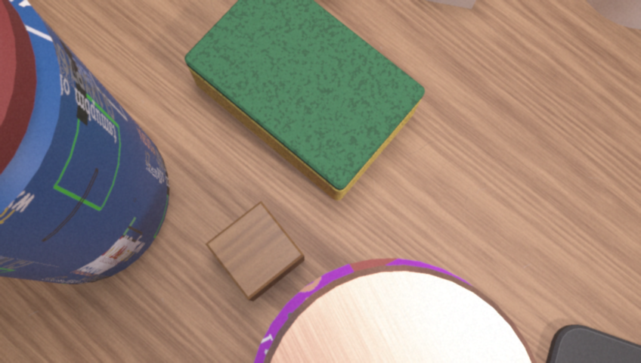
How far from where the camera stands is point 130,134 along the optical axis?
22.6 cm

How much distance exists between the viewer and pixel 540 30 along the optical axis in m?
0.310

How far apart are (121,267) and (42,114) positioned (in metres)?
0.127

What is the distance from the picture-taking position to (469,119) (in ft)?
0.984

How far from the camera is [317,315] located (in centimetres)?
16.8

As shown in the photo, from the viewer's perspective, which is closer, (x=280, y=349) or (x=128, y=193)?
(x=280, y=349)

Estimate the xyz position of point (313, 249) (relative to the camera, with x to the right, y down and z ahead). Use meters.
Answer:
(-0.003, 0.031, 0.285)

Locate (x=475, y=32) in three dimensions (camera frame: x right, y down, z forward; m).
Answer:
(0.077, -0.074, 0.309)

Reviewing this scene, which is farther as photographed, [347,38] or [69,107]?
[347,38]

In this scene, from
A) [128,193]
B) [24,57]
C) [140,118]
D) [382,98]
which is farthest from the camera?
[140,118]

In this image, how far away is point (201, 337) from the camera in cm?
27.6

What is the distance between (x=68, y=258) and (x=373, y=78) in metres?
0.141

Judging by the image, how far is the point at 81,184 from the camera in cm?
18.2

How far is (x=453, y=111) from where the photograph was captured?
0.986 feet

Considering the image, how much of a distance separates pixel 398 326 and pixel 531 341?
5.40 inches

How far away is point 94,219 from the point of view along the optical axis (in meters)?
0.205

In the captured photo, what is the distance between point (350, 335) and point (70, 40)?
218 millimetres
